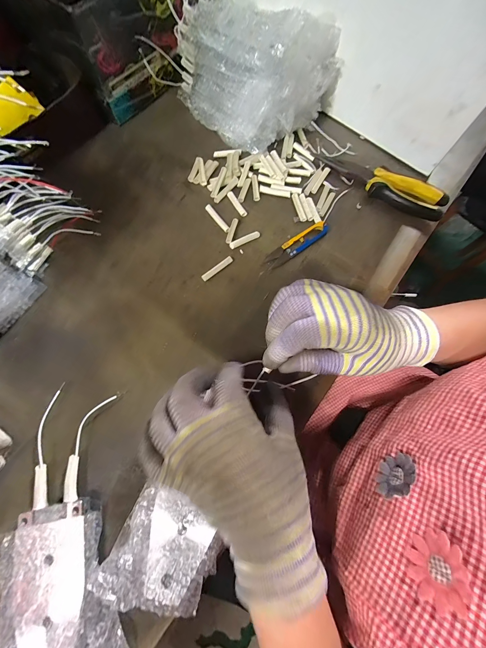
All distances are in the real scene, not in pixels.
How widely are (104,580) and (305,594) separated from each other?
6.09 inches

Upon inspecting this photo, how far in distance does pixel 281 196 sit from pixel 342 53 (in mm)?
177

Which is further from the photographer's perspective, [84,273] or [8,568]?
[84,273]

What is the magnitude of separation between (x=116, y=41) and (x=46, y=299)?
32.6 centimetres

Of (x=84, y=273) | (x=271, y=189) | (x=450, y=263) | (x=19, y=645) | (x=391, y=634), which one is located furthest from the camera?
(x=450, y=263)

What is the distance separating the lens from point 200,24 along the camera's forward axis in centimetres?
31.4

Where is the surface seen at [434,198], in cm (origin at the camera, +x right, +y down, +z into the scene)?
(25.6, -16.7, 35.1)

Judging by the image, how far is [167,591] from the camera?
20.6cm

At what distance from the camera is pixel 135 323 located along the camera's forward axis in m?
0.302

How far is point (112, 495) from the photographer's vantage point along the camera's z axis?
25.1 cm

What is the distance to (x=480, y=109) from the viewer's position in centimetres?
30.2

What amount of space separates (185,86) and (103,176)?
0.193m

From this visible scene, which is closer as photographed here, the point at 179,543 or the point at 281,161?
the point at 179,543

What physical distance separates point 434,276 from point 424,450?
1294 millimetres

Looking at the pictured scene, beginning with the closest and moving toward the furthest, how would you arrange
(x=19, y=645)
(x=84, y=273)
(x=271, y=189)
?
1. (x=19, y=645)
2. (x=84, y=273)
3. (x=271, y=189)

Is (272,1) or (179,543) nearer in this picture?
(179,543)

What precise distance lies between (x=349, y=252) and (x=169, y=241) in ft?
0.758

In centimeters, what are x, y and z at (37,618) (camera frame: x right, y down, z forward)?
(-16.2, 23.2, 20.7)

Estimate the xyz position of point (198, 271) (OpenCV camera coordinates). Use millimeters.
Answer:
(-54, -65, 323)

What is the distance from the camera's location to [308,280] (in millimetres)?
248

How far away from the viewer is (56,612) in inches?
8.24

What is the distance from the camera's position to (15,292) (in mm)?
281

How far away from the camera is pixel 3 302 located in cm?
27.4
